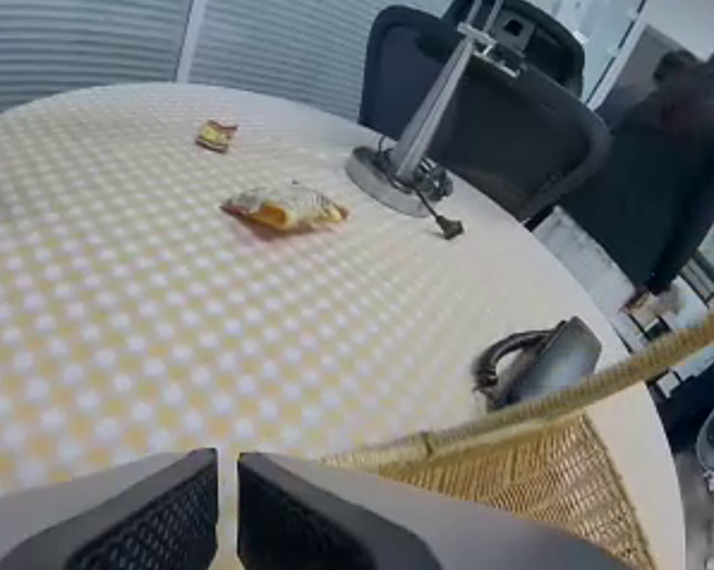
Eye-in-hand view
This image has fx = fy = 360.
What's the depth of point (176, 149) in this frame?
About 36.7 cm
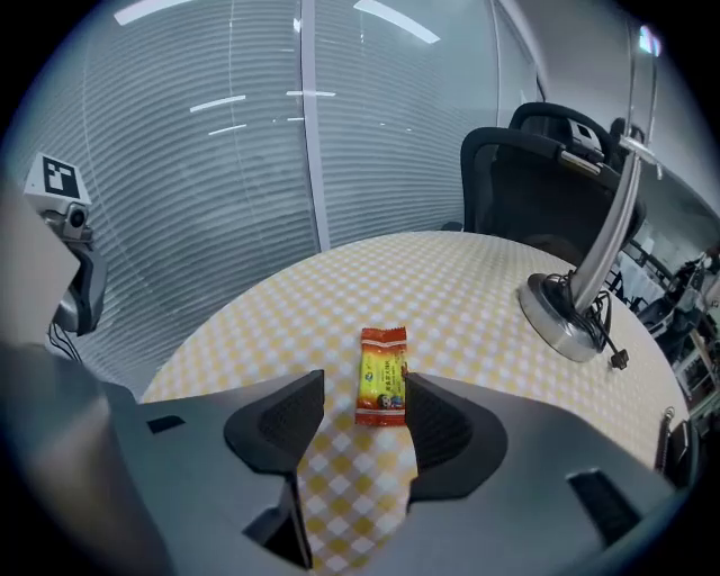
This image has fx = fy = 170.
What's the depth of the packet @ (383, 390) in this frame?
About 11.7 cm
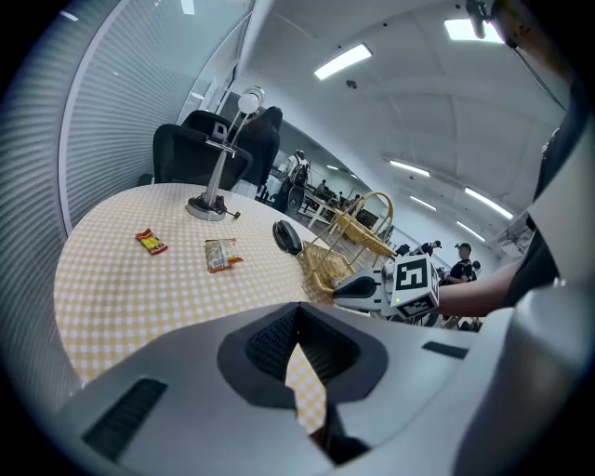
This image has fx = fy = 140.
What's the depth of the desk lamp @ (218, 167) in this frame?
About 41.9 cm
